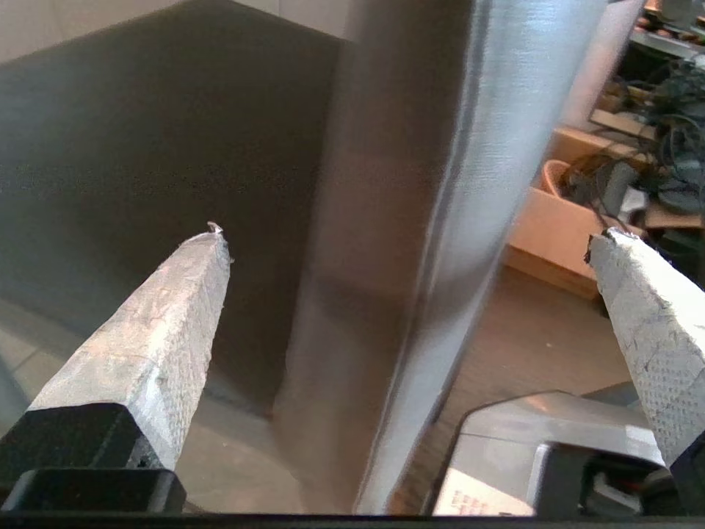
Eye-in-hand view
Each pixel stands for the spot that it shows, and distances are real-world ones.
d(point [562, 331], point [551, 291]) = 100 millimetres.
viewer distance to point [596, 87] = 1027 millimetres.
point [583, 495] / point [22, 182] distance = 588 millimetres.
range to point [562, 331] = 932 millimetres.
range to point [225, 480] = 732 millimetres.
point [583, 495] distance from lens = 502 millimetres.
farther object (point [22, 182] | point [573, 184]) = Point [573, 184].
point [596, 87] to point [225, 480] straight line = 1082 millimetres.
